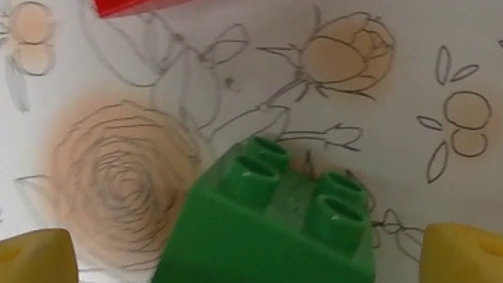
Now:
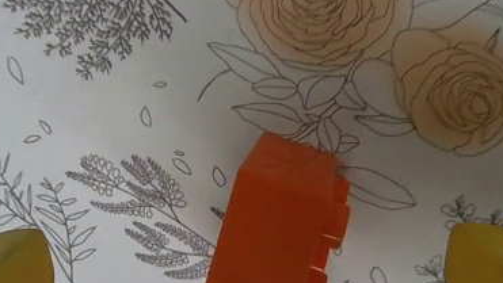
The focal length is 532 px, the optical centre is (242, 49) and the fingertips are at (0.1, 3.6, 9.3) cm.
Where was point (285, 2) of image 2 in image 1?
[99, 209]
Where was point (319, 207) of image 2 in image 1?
out of view
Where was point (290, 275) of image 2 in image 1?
out of view
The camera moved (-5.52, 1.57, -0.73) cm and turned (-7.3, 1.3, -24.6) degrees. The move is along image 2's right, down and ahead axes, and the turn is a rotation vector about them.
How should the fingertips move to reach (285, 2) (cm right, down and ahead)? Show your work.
Same point in image 1: (99, 209)
Lens distortion: small
Without the rotation = (99, 209) rotated by (7.3, -1.3, 24.6) degrees = (51, 66)
Parallax in x = 51 - 285 = -234 px
Pixels from centre = 51 - 242 = -191 px
Depth = (focal length * move right - pixels from centre * move ahead) / parallax = (532 * (-5.52) - (-191) * (-0.73)) / (-234) = (-2936.64 - 139.43) / (-234) = -3076.07 / (-234) = 13.1 cm
Right of the camera = (x - centre x) * depth / focal length = (285 - 242) * 13.1 / 532 = 1.1 cm
Down from the camera = (y - centre y) * depth / focal length = (2 - 49) * 13.1 / 532 = -1.2 cm
Offset = (right, down, depth) - fingertips = (1.1, -1.2, 13.1) - (0.1, 3.6, 9.3) = (1.0, -4.8, 3.8) cm
If I closed now, would that point be between the fingertips? no
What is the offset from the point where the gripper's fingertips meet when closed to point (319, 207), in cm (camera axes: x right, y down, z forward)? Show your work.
Same point in image 1: out of view, so can't triangulate
Depth ≈ 10.0 cm
Right of the camera = (x - centre x) * depth / focal length = (319 - 242) * 10.0 / 532 = 1.4 cm
Down from the camera = (y - centre y) * depth / focal length = (207 - 49) * 10.0 / 532 = 3.0 cm
Offset = (right, down, depth) - fingertips = (1.4, 3.0, 10.0) - (0.1, 3.6, 9.3) = (1.3, -0.6, 0.7) cm
If I closed now, would that point be between the fingertips? maybe
